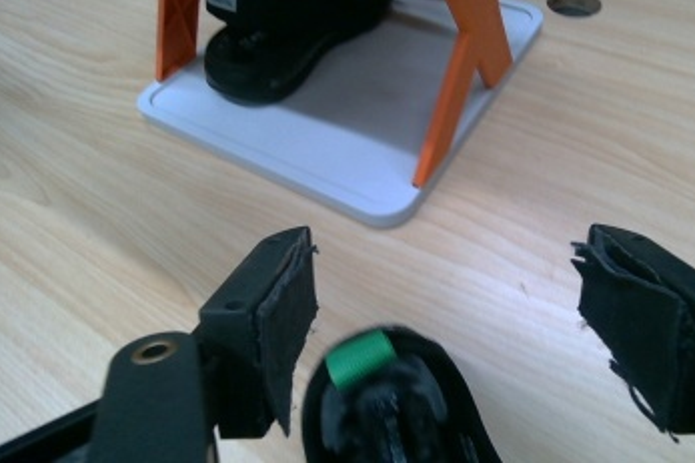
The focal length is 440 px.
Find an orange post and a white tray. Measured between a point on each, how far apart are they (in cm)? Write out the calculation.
Orange post: at (181, 7), depth ≈ 32.9 cm
White tray: at (331, 143), depth ≈ 29.7 cm
Gap across the image ≈ 16.3 cm
Depth gap = 32.9 - 29.7 = 3.2 cm
Total distance = sqrt(gap across the image^2 + depth gap^2) = sqrt(16.3^2 + 3.2^2) = 16.6 cm
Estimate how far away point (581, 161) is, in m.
0.291
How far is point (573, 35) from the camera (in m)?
0.371
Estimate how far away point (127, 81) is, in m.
0.364
